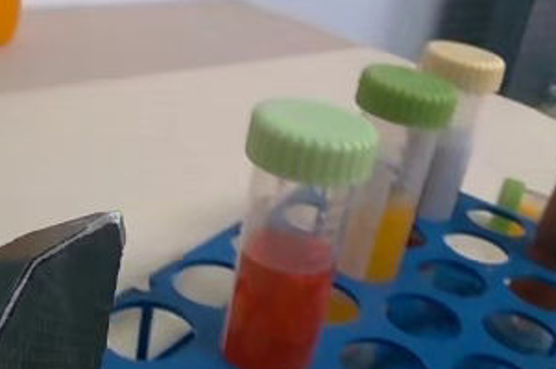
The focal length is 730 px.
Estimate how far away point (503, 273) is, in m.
0.293
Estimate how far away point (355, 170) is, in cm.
18.5
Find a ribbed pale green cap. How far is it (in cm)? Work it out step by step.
Pixel: (307, 142)
Edges: (248, 130), (373, 155)
Apparent size = √((373 − 248)² + (155 − 130)²) = 127 px
True size ≈ 3.2 cm
Distance = focal length × true size / apparent size = 730 × 3.2 / 127 = 18.4 cm
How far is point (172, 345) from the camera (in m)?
0.241
